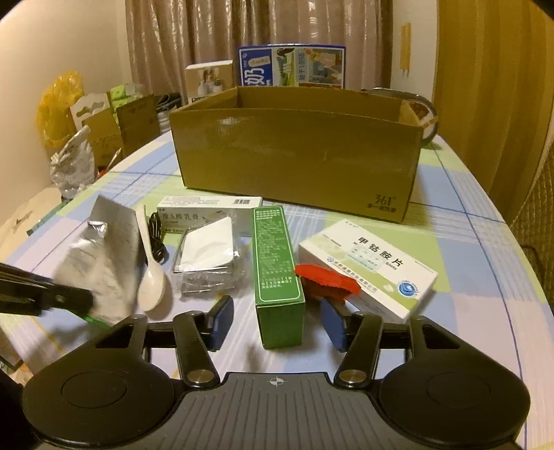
Work out how far the spot at x=78, y=202 is from the camera's viewpoint. (in mm) Just the number.

376

Is a green box visible?

yes

Locate a white medicine box with one point. Don't guess: give 'absent' if it isn't shown.

x=374, y=270

Which is more close to camera, the spot at x=314, y=337 or the spot at x=477, y=129?

spot at x=314, y=337

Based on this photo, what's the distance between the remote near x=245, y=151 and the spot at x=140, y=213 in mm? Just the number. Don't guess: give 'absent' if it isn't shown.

absent

